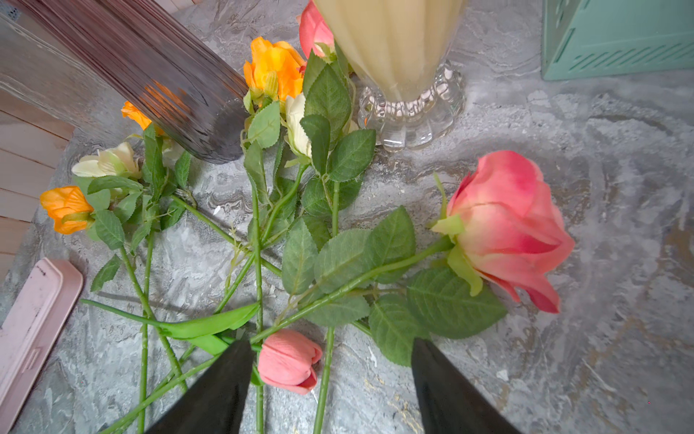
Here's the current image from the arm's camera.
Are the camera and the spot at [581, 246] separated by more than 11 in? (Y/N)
N

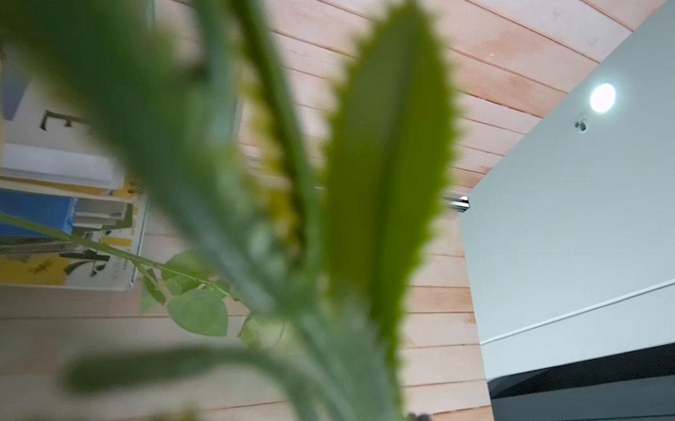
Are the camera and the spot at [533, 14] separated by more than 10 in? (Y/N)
Y

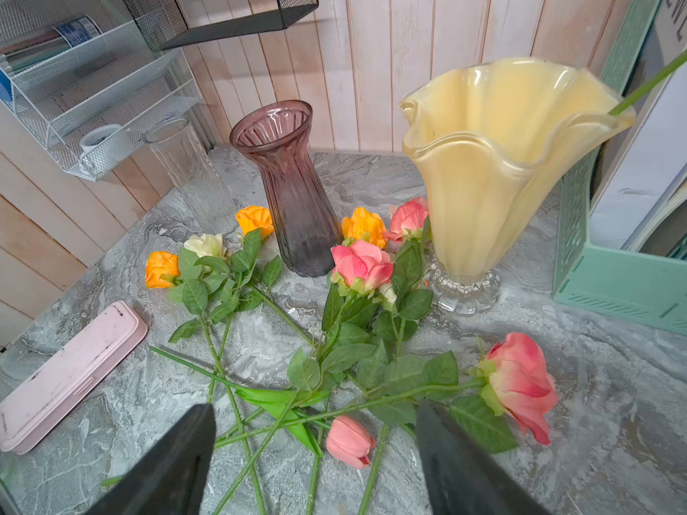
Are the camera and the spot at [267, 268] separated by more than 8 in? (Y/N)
Y

